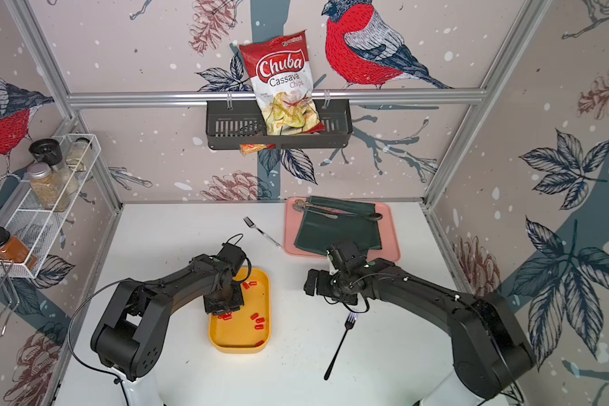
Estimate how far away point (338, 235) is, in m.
1.137
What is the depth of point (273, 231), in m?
1.134
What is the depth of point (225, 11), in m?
0.816
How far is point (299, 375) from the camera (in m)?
0.846
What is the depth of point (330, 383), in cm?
82.7
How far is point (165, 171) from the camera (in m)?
1.172
